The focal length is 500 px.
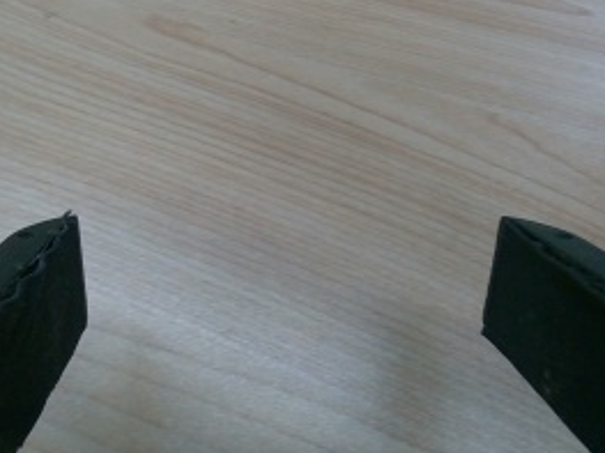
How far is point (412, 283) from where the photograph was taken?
0.137 metres

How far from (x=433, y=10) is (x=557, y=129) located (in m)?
0.059

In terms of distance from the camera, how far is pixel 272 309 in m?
0.130

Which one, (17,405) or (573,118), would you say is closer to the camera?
(17,405)

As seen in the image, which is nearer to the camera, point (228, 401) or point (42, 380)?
point (42, 380)

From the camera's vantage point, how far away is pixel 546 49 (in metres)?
0.176

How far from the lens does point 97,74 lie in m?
0.156

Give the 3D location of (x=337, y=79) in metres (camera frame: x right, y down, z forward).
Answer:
(0.011, -0.048, 0.163)

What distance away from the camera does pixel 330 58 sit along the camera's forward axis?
16.6cm

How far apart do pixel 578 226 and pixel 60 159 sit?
15.0 centimetres

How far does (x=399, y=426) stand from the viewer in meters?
0.122

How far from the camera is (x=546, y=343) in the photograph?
0.276ft

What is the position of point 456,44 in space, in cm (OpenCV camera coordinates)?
(5.2, -6.2, 17.4)

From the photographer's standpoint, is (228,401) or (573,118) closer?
(228,401)

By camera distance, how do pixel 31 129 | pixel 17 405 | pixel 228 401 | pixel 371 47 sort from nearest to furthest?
pixel 17 405 → pixel 228 401 → pixel 31 129 → pixel 371 47

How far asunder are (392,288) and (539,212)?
50 mm

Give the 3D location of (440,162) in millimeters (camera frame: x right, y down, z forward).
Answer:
(40, -19, 153)

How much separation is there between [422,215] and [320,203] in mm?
28

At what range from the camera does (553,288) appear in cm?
8.2

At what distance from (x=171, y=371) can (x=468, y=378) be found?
0.237 feet

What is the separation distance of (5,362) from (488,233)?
0.123 metres

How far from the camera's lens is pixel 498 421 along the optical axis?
0.125 m

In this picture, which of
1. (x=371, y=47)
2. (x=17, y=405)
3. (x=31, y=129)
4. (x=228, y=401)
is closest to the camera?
(x=17, y=405)
